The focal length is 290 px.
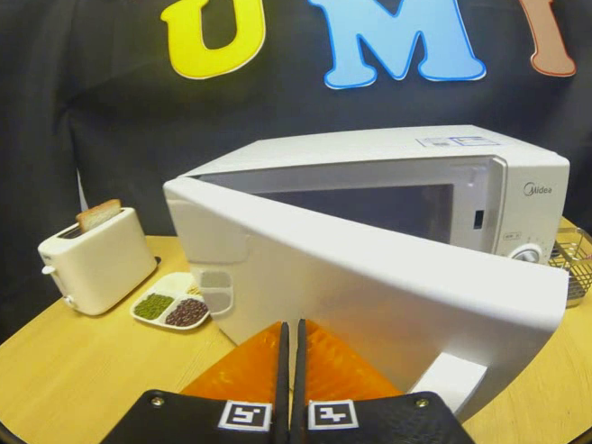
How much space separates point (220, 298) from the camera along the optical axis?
0.286 meters

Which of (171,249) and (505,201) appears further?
(171,249)

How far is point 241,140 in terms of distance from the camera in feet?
2.191

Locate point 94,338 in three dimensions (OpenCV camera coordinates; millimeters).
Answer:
(-338, 229, 373)

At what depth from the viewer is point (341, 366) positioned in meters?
0.107

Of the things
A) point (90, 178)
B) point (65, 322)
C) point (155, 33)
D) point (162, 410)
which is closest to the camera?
point (162, 410)

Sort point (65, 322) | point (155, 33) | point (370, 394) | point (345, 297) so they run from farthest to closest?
point (155, 33)
point (65, 322)
point (345, 297)
point (370, 394)

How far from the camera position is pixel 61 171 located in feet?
2.390

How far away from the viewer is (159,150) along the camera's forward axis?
723mm

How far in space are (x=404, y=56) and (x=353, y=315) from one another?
23.45 inches

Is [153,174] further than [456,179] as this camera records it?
Yes

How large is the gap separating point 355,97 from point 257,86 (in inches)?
8.91

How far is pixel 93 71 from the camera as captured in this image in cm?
65.3

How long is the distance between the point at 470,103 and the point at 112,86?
94.5 cm

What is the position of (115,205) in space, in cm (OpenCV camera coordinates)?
(-36.3, -3.3, 51.6)

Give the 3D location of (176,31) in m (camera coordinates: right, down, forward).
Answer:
(-0.324, -0.578, 0.578)

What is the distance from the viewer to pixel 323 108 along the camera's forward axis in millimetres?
596

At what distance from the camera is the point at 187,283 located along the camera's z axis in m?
0.522

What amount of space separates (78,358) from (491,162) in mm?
602

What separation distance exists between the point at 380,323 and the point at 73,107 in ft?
3.573

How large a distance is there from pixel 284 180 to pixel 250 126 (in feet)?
1.490

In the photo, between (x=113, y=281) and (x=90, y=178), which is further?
(x=90, y=178)

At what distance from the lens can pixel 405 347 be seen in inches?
4.46
